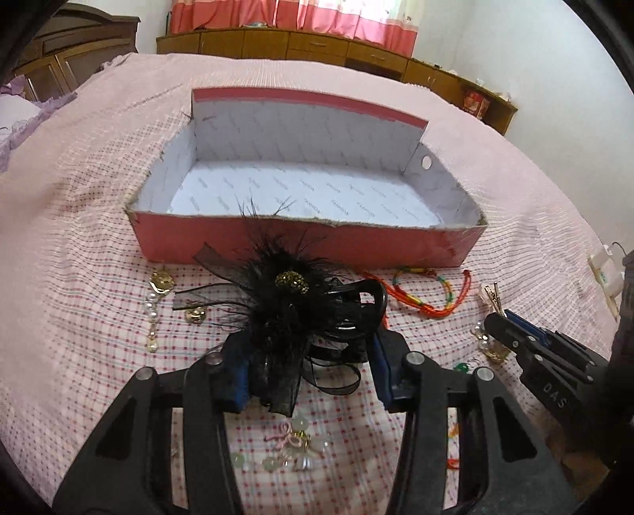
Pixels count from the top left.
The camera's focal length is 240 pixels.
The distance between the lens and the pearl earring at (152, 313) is 4.6 in.
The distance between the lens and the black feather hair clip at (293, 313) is 3.9 in.
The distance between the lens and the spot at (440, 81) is 63.5 in.
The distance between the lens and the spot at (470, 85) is 55.6 in.
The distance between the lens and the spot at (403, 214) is 8.8 in.
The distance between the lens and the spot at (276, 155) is 9.6 in.
